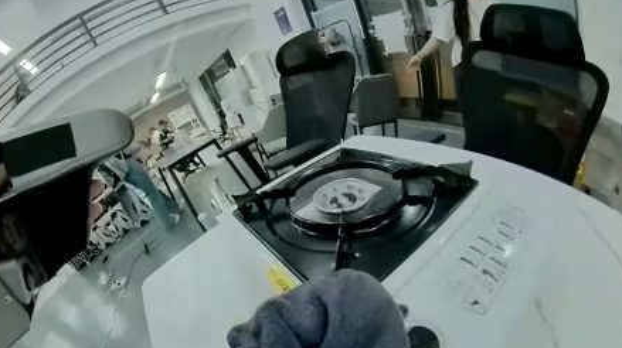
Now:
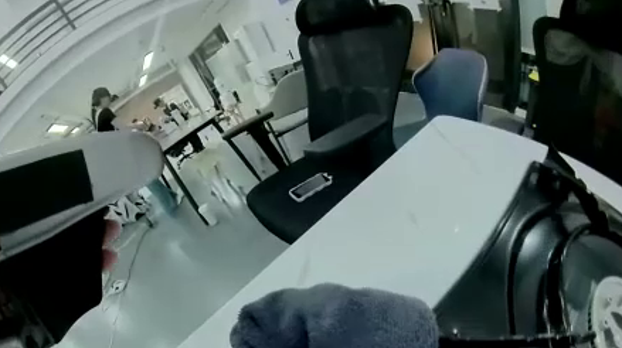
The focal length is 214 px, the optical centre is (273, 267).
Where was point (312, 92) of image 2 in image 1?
[289, 123]
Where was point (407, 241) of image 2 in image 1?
hidden
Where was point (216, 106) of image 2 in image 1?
[221, 127]
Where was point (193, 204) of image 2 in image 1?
[193, 212]
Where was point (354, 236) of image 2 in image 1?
hidden
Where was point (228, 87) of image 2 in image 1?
[234, 109]
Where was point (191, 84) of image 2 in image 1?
[200, 104]
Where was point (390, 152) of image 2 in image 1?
hidden
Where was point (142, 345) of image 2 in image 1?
[136, 332]
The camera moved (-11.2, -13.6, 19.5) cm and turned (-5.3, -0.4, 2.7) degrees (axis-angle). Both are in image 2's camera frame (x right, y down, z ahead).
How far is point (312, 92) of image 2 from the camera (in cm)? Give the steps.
In image 1: (289, 123)
Lens distortion: too large to triangulate
Depth by eye ≈ 75.1 cm
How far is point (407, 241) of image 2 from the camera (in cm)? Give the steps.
In image 1: hidden, so can't triangulate
Depth by eye ≈ 20.4 cm
